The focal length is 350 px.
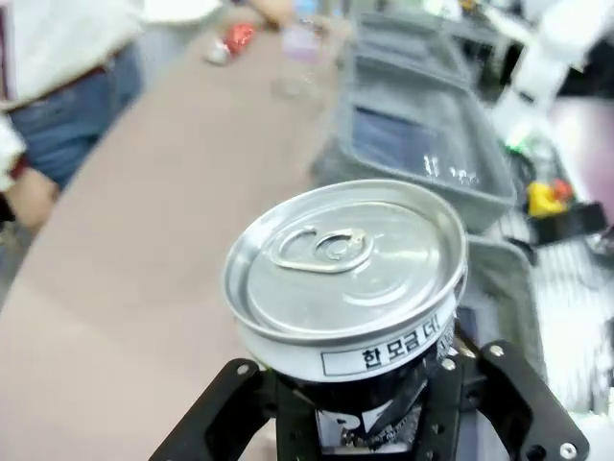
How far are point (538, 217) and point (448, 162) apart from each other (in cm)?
23.0

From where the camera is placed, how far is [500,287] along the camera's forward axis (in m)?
0.348

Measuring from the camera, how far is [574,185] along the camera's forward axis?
683 millimetres

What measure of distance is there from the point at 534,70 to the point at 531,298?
24.79 inches

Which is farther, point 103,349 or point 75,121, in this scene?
point 75,121

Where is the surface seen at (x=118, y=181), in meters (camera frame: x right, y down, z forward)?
(-0.255, -0.073, 0.419)

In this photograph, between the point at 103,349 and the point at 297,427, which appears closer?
the point at 297,427

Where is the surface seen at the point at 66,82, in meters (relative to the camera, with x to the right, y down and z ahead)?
(-0.383, -0.244, 0.420)

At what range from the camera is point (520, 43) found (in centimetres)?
133.1

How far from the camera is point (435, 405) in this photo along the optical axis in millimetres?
81

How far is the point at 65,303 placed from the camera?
1.042ft

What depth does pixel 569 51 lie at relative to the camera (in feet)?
1.631

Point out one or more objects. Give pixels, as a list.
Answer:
- dark can [349,279]

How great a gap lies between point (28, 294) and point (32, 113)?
29.8 centimetres

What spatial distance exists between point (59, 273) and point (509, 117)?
37.41 inches

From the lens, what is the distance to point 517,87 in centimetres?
67.7

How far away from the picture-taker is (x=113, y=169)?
1.413 ft

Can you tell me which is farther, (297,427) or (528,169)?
(528,169)
